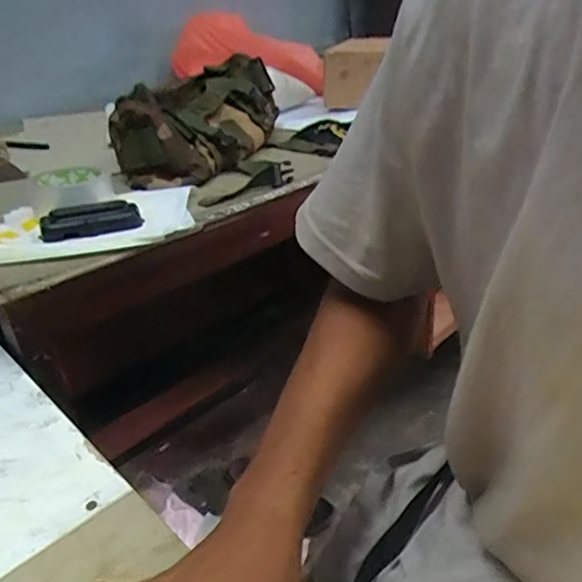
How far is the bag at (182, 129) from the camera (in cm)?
84.2
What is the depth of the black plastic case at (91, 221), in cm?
63.1
